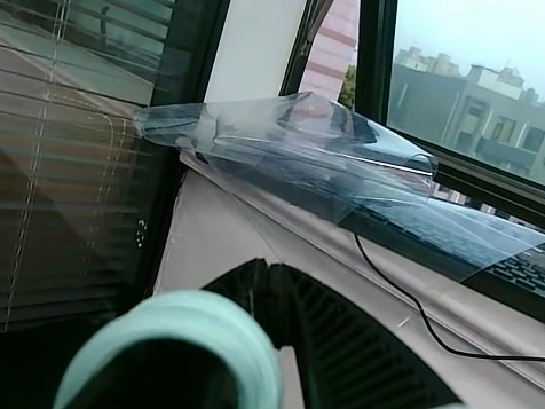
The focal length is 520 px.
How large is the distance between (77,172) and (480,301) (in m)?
0.510

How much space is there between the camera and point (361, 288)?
0.562 m

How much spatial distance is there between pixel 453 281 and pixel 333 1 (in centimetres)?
42.9

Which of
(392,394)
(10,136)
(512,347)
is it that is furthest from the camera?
(10,136)

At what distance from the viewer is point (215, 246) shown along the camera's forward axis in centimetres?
71.0

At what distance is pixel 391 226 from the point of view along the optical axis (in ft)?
1.771

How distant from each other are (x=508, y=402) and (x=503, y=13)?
0.495m

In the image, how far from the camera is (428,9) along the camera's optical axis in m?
0.737

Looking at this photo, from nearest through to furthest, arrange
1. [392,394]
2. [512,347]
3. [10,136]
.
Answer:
[392,394] < [512,347] < [10,136]

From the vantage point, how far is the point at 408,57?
0.781 m

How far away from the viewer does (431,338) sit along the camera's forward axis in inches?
19.71

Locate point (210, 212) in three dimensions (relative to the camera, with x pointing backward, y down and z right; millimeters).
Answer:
(-711, 11, -85)

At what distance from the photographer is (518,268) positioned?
507 mm

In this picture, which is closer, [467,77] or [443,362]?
[443,362]

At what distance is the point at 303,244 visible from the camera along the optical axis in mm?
610

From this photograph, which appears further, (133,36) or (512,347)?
(133,36)

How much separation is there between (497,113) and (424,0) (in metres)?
0.195

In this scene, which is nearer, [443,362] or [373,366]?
[373,366]

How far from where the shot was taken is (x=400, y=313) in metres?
0.531

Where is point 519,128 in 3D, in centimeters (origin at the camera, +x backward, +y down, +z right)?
(-71.7, -10.6, 34.7)

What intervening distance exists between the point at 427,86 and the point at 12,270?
24.88 inches

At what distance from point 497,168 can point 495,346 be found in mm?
348

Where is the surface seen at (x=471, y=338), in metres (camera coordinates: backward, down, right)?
(-0.470, 0.121, 0.180)
